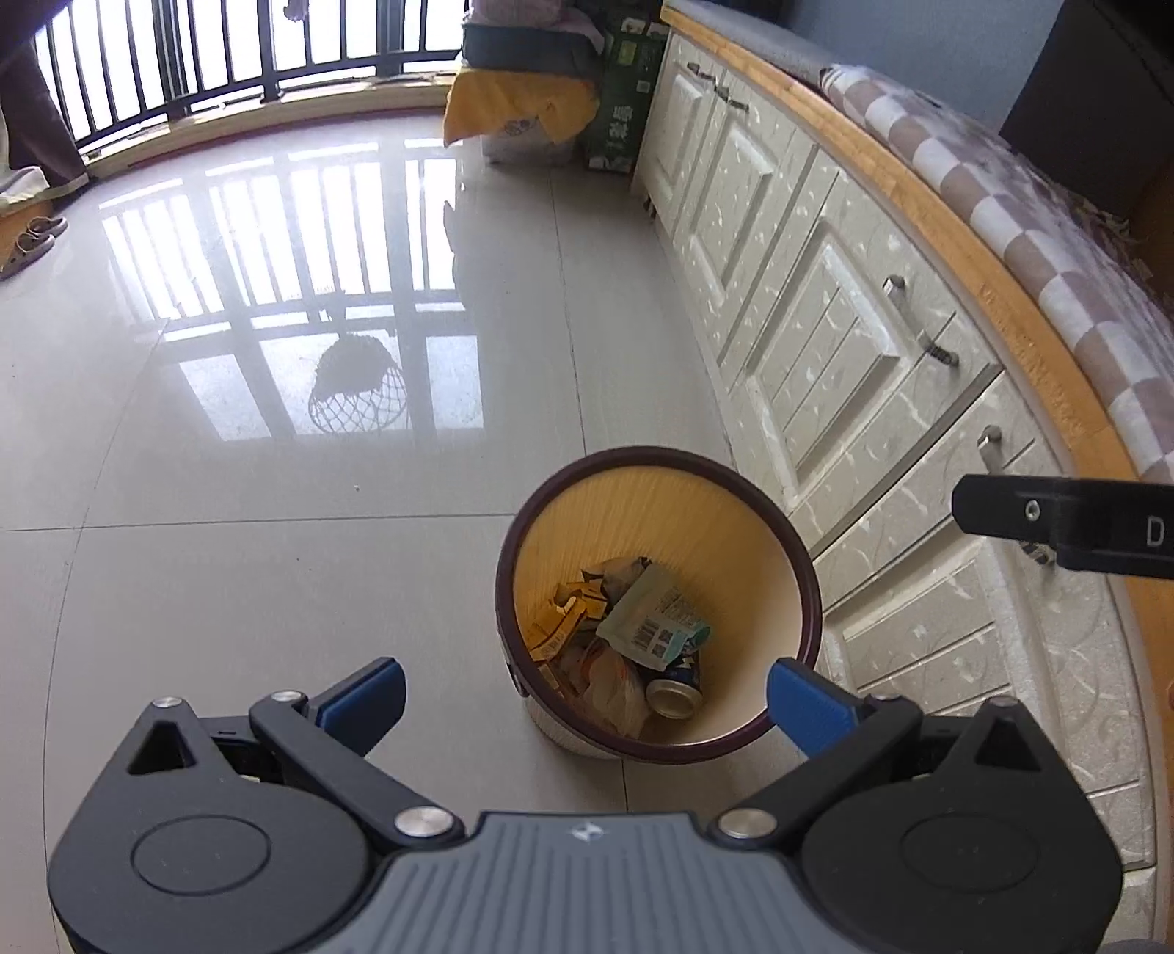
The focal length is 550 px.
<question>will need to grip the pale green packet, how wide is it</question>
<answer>Looks like 89 mm.</answer>
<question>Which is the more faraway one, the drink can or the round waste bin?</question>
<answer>I think the drink can.</answer>
